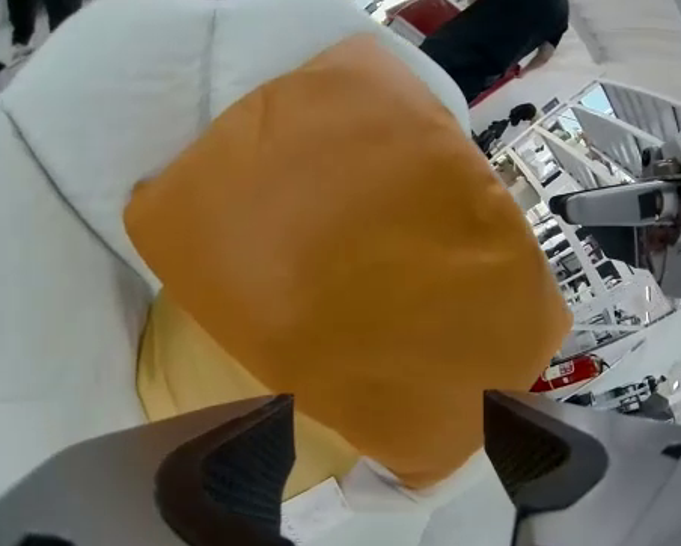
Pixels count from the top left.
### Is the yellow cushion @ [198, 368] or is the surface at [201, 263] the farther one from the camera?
the yellow cushion @ [198, 368]

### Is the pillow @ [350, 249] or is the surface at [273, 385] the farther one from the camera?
the surface at [273, 385]

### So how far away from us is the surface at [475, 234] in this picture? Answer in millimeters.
196 mm

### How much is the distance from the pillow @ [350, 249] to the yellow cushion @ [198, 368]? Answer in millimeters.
203 mm

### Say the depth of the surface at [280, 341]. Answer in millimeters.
200 mm

